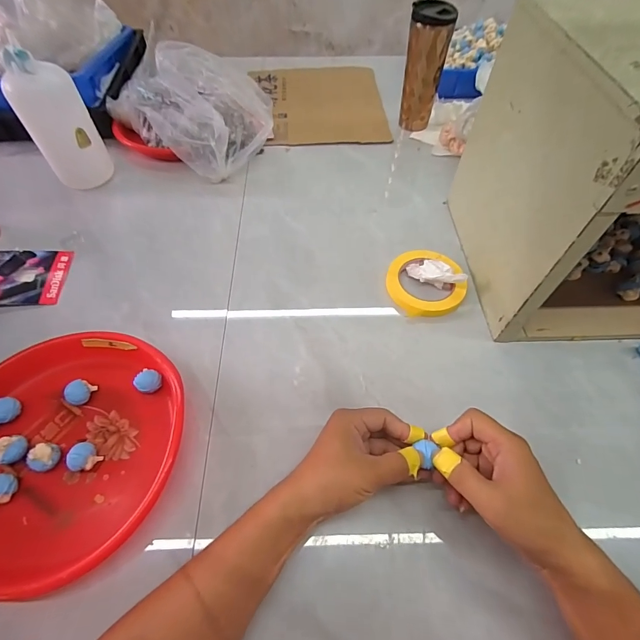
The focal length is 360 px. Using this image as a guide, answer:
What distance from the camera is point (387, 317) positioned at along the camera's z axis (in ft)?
1.631

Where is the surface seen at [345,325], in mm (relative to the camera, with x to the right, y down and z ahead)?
(34, 8, 486)

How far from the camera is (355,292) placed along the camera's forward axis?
51.9 cm

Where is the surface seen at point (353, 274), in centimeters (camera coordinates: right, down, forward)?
(5.0, -6.7, 53.3)

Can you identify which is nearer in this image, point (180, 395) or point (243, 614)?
point (243, 614)

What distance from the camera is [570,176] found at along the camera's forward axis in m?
0.334

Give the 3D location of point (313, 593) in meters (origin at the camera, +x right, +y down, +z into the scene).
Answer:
(-0.006, 0.249, 0.331)

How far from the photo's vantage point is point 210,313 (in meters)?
0.500

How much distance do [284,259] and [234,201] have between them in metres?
0.167

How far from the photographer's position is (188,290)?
52.1 cm

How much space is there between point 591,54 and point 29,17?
2.783ft

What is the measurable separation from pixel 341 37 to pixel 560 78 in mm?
1845

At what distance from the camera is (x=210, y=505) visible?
36.8cm

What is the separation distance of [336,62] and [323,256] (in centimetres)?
65.3

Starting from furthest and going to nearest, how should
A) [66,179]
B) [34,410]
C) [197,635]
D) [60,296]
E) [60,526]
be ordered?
[66,179] > [60,296] > [34,410] > [60,526] > [197,635]

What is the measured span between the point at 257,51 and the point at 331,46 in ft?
1.204

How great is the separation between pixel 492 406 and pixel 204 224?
50.7 cm

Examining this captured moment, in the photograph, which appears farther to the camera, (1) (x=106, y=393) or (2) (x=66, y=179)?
(2) (x=66, y=179)

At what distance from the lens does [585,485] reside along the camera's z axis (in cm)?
37.7

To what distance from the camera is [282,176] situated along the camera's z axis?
66.8 centimetres

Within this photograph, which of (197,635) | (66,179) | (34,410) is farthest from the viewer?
(66,179)

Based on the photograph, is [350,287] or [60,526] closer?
[60,526]

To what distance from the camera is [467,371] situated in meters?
0.453
